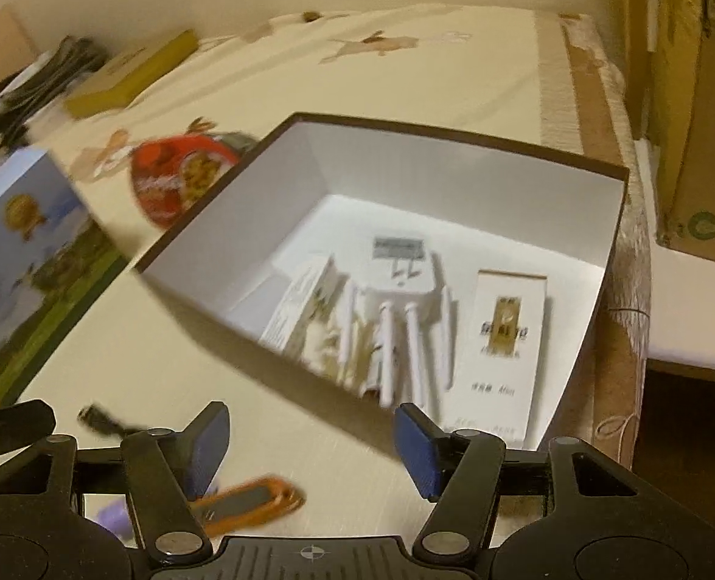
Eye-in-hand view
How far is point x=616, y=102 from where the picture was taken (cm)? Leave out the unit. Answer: 52.4
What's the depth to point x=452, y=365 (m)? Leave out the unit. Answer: 0.367
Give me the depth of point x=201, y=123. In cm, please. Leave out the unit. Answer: 79.8
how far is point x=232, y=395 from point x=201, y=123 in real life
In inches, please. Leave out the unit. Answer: 24.0
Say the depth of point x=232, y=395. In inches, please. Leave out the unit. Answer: 15.5
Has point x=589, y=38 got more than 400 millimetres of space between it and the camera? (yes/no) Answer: yes
